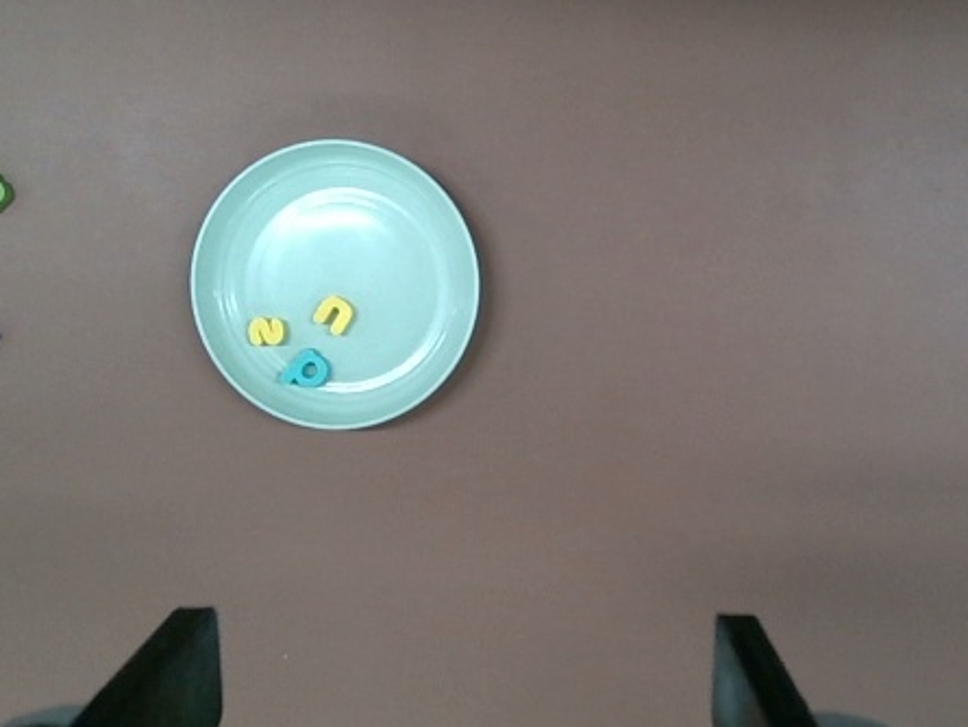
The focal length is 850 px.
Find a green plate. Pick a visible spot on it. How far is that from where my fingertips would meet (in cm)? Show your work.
Where the fingertips would meet: pixel (474, 632), depth: about 16.4 cm
Green plate: pixel (394, 236), depth: about 59.5 cm
Forward = object depth - fingertip depth = 59.5 - 16.4 = 43.1 cm
Right of the fingertips: about -8.4 cm
Down from the fingertips: about -12.3 cm
Total distance = sqrt(forward^2 + right^2 + down^2) = sqrt(43.1^2 + (-8.4)^2 + (-12.3)^2) = 45.6 cm
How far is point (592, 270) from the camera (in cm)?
60.1
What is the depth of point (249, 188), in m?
0.581
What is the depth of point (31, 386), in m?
0.611
